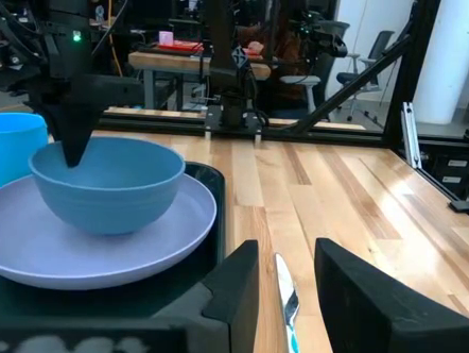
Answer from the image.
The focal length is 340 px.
[request] In a left-right flipped copy of this image, is the gripper to the right or left of the light blue cup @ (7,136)?
(1) right
(2) left
[reply] (2)
[request] Would the light blue cup survive a crop that discards everything to the left of the gripper?
(1) no
(2) yes
[reply] (1)
